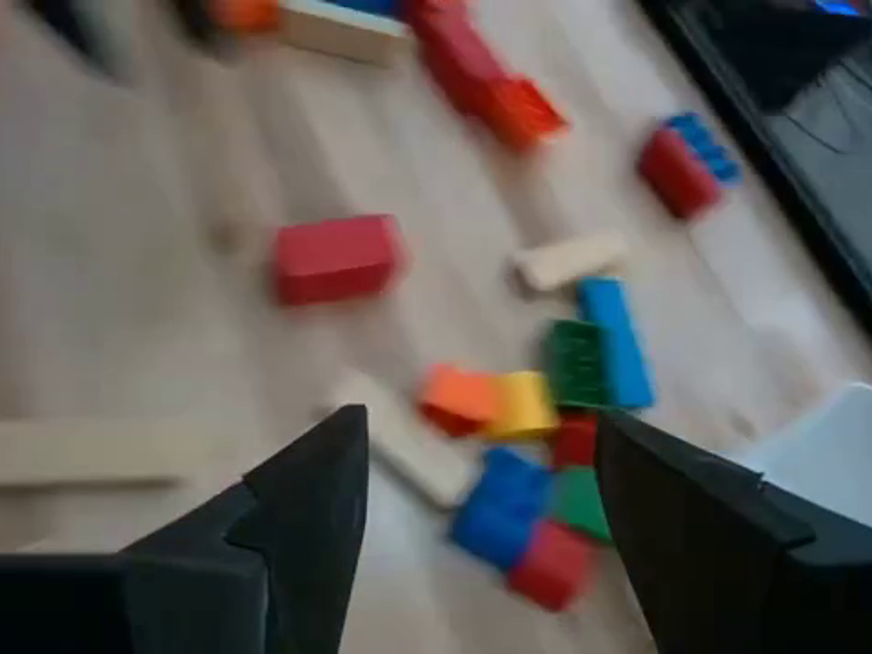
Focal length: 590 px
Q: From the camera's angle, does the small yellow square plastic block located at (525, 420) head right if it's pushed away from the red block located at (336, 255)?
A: yes
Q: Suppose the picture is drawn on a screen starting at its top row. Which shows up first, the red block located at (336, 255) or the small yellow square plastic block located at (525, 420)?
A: the red block
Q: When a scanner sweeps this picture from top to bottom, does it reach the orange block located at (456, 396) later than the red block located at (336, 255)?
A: yes
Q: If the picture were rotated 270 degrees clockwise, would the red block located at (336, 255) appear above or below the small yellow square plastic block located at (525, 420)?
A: below
